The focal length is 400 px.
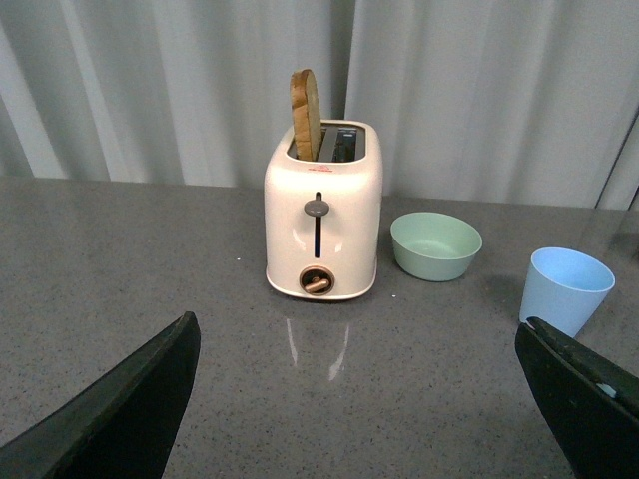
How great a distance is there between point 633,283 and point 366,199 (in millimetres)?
403

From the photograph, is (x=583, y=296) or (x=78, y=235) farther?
(x=78, y=235)

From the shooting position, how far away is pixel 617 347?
42.6 cm

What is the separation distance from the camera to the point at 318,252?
0.42m

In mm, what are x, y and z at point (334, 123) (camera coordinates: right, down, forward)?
(22, -171, 558)

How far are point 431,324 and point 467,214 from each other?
0.31 meters

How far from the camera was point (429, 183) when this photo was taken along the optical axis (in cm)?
72.5

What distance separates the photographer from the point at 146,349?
83 mm

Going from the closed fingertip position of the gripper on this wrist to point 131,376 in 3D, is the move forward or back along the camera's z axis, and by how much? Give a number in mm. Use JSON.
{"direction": "back", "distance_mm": 27}

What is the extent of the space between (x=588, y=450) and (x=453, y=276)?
450 mm

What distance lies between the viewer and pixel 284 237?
0.42 m

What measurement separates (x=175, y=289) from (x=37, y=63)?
496 mm

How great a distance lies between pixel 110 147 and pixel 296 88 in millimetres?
456

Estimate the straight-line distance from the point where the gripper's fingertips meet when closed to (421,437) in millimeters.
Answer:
280

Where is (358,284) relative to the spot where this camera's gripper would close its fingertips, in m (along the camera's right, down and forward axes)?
(0.036, 0.024, 0.352)

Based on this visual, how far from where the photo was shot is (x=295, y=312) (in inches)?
18.18

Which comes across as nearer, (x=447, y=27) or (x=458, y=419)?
(x=458, y=419)

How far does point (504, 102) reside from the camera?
63.9 centimetres

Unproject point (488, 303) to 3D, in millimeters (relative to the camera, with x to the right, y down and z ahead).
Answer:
(206, 71, 482)

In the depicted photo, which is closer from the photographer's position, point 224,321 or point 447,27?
point 224,321

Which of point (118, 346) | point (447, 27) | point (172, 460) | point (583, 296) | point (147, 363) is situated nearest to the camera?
point (147, 363)

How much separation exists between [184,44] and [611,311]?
0.70 metres

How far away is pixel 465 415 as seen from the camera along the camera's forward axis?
0.35 metres

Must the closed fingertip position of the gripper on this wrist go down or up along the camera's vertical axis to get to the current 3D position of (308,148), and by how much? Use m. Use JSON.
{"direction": "up", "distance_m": 0.130}

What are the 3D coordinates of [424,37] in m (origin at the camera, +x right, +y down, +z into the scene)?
(0.159, -0.313, 0.596)

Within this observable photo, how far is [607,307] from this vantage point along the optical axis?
18.98 inches

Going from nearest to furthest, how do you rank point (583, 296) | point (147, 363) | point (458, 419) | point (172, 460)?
point (147, 363), point (172, 460), point (458, 419), point (583, 296)
